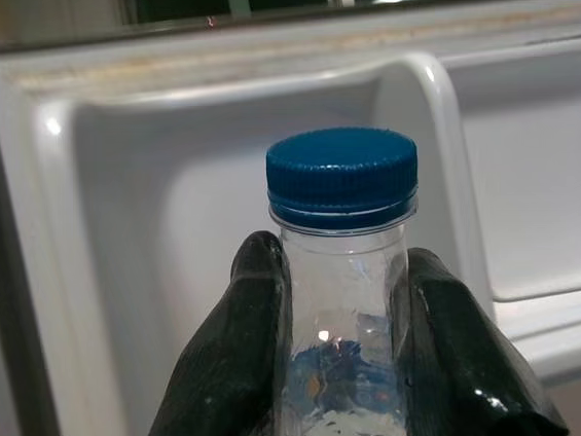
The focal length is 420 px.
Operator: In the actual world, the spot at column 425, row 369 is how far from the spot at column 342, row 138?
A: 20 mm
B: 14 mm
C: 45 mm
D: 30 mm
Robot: C
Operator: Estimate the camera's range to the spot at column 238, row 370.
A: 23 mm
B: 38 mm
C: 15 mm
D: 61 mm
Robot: D
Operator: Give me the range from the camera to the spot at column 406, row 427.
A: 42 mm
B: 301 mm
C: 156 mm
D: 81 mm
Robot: D
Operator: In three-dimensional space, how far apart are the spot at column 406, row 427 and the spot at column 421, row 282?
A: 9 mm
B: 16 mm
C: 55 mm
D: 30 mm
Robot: D
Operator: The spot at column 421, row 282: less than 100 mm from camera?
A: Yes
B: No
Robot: A
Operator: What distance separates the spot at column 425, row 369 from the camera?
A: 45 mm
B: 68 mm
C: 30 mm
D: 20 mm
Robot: B
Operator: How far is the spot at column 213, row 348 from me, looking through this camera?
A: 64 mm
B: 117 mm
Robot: A
